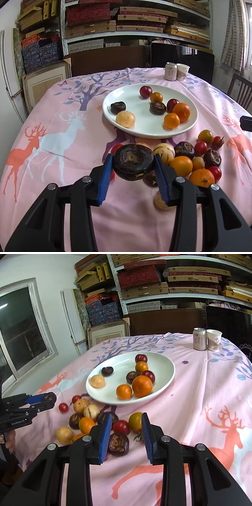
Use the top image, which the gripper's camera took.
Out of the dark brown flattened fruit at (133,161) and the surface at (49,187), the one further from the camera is the dark brown flattened fruit at (133,161).
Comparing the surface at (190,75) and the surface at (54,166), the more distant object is the surface at (190,75).
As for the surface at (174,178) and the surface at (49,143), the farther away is the surface at (49,143).
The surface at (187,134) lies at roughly 25.7 centimetres from the camera.
